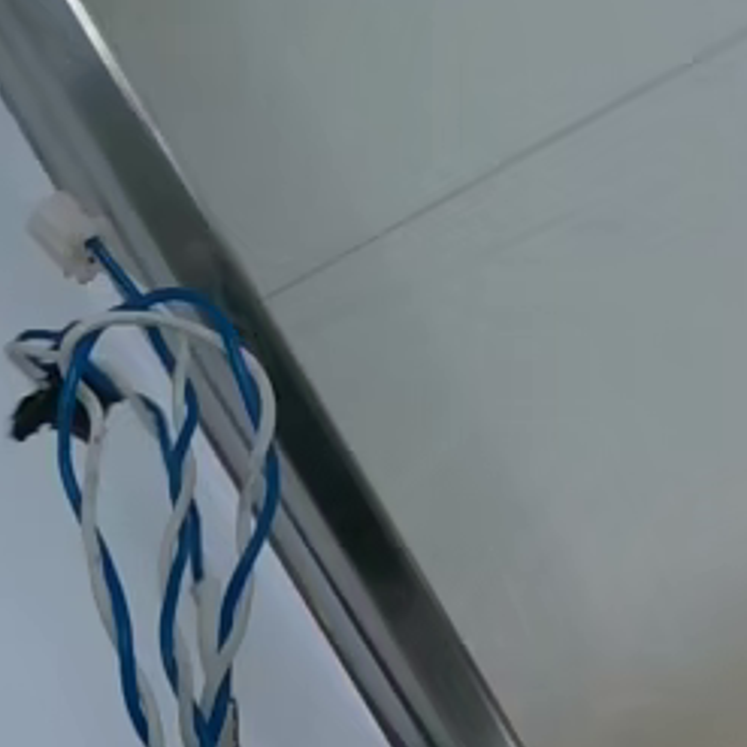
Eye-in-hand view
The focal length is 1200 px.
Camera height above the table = 25.3cm
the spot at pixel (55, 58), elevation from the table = 2.7cm
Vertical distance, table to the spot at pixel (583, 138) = 0.0cm
